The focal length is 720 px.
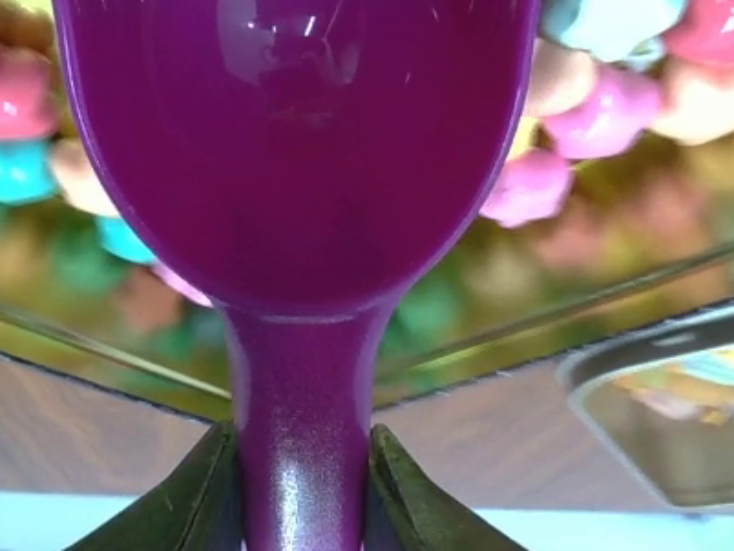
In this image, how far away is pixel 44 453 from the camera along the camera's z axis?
0.401m

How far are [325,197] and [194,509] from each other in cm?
4.8

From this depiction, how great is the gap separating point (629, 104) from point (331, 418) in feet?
0.296

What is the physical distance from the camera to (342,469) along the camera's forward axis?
11.8cm

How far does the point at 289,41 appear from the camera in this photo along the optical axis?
0.103 m

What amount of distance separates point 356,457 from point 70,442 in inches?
12.56

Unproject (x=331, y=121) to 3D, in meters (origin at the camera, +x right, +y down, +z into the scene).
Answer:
(-0.005, -0.022, 0.107)

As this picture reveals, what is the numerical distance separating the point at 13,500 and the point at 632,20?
541 millimetres

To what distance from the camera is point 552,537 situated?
2.097 ft

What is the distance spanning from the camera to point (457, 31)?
107 millimetres

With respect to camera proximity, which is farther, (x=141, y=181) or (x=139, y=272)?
(x=139, y=272)

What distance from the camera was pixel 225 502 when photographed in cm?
9.8

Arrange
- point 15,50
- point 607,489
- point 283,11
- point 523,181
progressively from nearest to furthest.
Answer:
point 283,11
point 15,50
point 523,181
point 607,489

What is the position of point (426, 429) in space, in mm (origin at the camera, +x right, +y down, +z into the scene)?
(32, 84, 386)

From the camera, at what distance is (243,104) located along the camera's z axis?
10.4cm

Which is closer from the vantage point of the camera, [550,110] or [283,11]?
[283,11]

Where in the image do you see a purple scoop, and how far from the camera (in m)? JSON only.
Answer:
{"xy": [298, 117], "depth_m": 0.105}

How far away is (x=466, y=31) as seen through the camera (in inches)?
4.19
